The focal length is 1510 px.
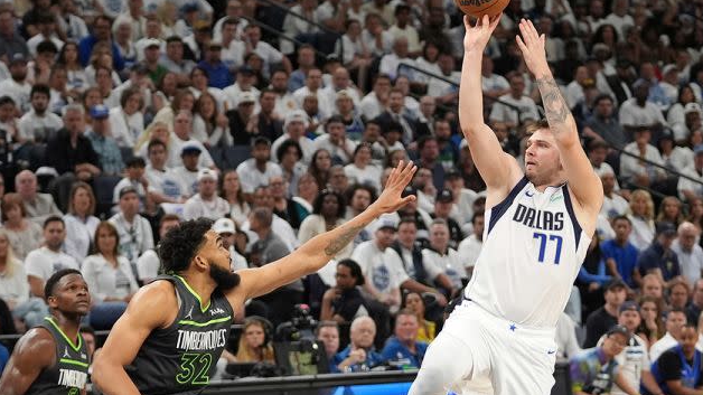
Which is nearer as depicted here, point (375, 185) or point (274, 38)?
point (375, 185)

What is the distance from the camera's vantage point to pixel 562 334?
15.3 metres

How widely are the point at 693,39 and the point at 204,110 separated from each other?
35.4 ft

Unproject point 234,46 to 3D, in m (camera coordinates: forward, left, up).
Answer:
(18.73, 1.45, 1.87)

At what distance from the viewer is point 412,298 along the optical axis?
46.7 feet

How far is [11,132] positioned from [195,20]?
160 inches

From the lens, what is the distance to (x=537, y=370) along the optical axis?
7.15 m

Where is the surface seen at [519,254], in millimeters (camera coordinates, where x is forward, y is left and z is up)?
(7187, -798, -271)

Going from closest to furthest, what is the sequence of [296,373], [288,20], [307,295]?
[296,373], [307,295], [288,20]

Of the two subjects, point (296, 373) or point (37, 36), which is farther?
point (37, 36)

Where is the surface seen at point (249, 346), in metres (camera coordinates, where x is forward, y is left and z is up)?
(13.08, 0.89, -1.29)

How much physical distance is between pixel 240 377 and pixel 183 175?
3.79 meters

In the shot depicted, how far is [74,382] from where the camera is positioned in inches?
310

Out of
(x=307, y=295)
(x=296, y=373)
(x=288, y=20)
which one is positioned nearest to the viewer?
(x=296, y=373)

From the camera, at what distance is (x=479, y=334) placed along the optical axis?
7.11 metres

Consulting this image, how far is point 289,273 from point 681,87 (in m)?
17.1

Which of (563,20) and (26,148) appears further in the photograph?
(563,20)

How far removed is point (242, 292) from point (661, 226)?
1234cm

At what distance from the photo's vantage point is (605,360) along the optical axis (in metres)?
14.8

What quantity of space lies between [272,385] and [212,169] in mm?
3769

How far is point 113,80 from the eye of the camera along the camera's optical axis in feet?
56.3

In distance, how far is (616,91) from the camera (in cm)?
2250

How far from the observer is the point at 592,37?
23.7 metres
